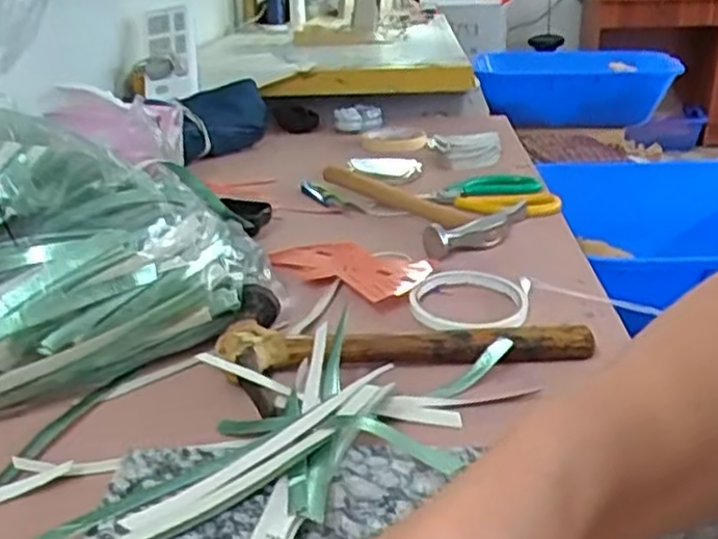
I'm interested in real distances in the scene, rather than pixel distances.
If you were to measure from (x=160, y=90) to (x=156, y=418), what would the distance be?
0.807m

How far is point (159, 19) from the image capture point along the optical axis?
1.157m

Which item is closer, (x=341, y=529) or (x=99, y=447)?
(x=341, y=529)

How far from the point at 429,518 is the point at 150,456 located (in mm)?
209

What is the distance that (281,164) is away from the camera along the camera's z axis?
96.8cm

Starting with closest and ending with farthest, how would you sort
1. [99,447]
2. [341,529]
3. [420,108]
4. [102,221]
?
[341,529]
[99,447]
[102,221]
[420,108]

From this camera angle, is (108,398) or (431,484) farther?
(108,398)

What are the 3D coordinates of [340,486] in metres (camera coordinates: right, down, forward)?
(-0.009, 0.103, 0.360)

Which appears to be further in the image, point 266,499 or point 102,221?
point 102,221

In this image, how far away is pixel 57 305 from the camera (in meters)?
0.431

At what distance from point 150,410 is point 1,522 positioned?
0.112 metres

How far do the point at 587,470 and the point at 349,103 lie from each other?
0.985m

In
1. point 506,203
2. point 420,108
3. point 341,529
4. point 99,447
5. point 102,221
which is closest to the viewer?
point 341,529

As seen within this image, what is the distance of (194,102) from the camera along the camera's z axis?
3.362 ft

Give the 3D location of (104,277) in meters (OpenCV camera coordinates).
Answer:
(-0.151, 0.005, 0.448)

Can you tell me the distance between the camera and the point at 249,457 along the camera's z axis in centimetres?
37.0

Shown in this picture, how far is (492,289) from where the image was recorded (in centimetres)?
59.6

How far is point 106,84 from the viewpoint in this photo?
117.7 centimetres

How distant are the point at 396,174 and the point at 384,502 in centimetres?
58.4

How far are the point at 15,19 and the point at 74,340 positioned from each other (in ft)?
0.858

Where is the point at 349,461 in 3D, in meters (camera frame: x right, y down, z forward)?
(-0.005, 0.095, 0.375)

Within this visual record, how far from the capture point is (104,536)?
12.86 inches

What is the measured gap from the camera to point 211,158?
972 millimetres
